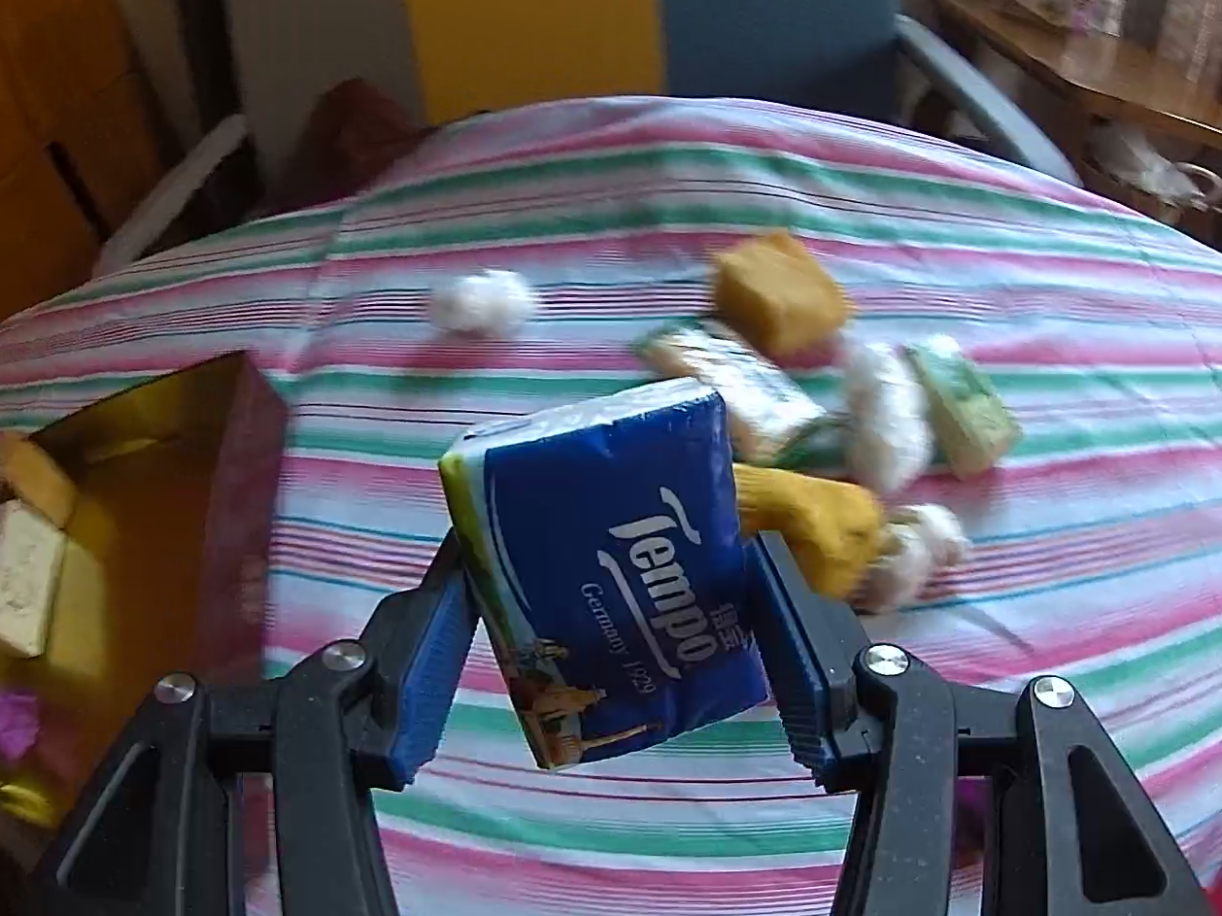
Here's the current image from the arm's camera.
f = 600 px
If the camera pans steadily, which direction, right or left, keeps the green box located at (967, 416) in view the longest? right
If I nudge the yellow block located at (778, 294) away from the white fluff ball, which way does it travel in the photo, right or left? right
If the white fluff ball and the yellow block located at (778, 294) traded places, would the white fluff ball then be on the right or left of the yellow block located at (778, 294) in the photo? right
